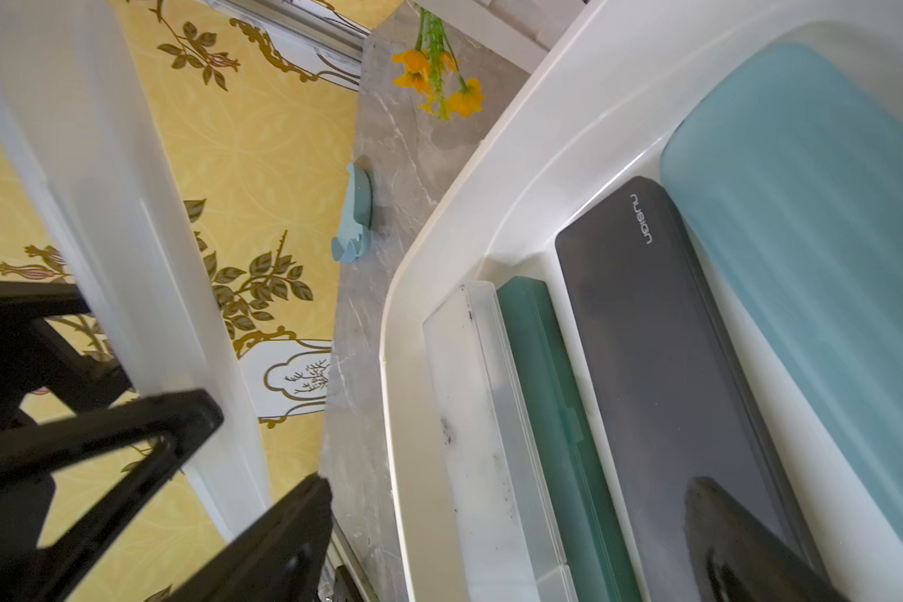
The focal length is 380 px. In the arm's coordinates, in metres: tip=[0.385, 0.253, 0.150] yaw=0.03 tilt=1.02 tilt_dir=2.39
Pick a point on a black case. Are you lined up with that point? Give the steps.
Black case: pixel (668, 363)
Where the gripper would land if lowered straight down: (696, 438)
Offset right in the image ≈ -0.010 m
Offset up in the image ≈ 0.030 m
Image right, in the arm's axes = (cos(yaw), sin(yaw)) = (cos(0.03), sin(0.03)) = (1.000, 0.030)
Image up, in the arm's axes = (-sin(yaw), cos(yaw)) = (-0.030, 1.000)
Move = offset right × image right + offset up × image up = -0.010 × (1.000, 0.030) + 0.030 × (-0.030, 1.000) = (-0.011, 0.030) m
New position = tip + move = (0.385, 0.253) + (-0.011, 0.030) = (0.374, 0.283) m
Distance to move = √((-0.011)² + 0.030²) = 0.032 m
Lined up (within 0.02 m)? 0.032 ≥ 0.02, so no
